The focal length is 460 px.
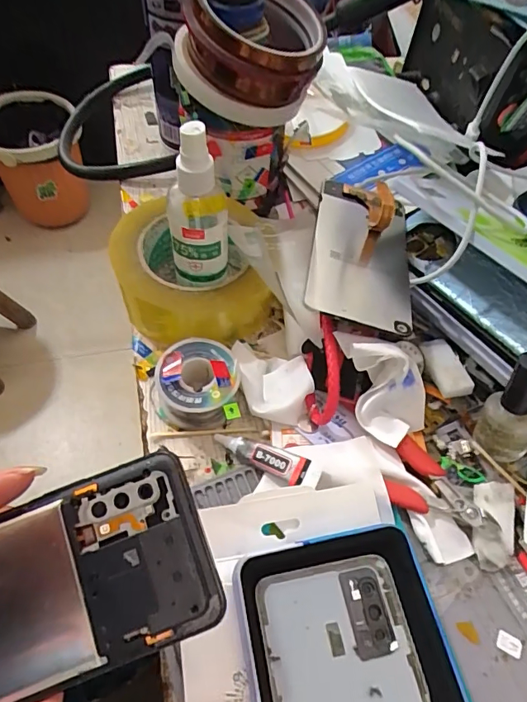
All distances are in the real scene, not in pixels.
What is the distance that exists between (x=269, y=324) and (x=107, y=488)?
190 millimetres

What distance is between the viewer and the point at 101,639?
0.186 metres

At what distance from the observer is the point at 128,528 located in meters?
0.198

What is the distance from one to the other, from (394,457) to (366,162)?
28.1 cm

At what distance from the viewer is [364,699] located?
0.217 meters

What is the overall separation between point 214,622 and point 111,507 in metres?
0.064

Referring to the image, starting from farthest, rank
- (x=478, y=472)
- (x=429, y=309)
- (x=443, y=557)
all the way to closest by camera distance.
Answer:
(x=429, y=309)
(x=478, y=472)
(x=443, y=557)

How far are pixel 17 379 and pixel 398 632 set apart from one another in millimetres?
1165

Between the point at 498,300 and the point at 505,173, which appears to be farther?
the point at 505,173

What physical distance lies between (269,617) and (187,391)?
132 mm

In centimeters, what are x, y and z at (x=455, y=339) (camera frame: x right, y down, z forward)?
(14.1, -0.9, 33.7)

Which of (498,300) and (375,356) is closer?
(375,356)

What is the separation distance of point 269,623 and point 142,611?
7.2cm

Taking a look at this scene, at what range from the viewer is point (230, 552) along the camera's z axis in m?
0.252

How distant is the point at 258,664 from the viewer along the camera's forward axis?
21.9 cm

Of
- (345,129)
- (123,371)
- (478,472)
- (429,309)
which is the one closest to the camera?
(478,472)

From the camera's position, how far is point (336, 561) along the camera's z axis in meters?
0.248

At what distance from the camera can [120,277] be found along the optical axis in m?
0.318

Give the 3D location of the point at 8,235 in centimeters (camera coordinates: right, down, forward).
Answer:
(-77.8, -35.2, 140.5)

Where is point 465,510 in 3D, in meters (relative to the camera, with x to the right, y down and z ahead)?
(0.118, 0.093, 0.268)

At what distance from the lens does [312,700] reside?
214 mm

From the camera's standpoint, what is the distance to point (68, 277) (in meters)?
1.260

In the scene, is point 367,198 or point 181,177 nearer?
point 181,177
